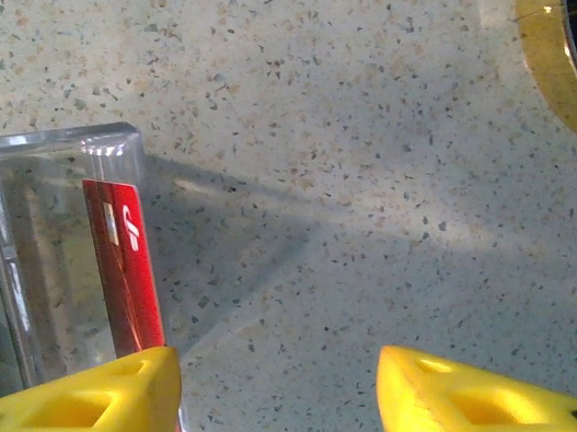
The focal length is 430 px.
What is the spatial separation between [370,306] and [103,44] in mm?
144

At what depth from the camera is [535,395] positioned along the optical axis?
69 mm

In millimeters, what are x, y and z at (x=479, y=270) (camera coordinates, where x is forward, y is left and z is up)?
(196, -86, -25)

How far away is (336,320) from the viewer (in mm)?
181

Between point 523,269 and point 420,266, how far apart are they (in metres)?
0.055

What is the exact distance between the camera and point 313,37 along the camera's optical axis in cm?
15.9

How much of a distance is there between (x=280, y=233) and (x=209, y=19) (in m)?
0.082

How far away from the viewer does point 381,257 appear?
0.597 feet

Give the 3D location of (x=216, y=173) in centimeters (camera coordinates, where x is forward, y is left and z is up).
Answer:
(15.8, 2.7, 1.6)

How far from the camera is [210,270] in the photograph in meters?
0.163

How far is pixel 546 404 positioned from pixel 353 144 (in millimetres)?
119

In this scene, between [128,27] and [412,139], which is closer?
[128,27]

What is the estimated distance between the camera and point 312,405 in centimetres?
18.5

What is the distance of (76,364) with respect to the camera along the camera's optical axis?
15.5cm

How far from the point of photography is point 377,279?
0.183 metres

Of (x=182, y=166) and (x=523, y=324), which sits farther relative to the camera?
(x=523, y=324)

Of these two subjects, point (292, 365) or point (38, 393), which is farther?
point (292, 365)

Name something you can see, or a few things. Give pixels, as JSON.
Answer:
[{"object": "red card", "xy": [128, 270]}]
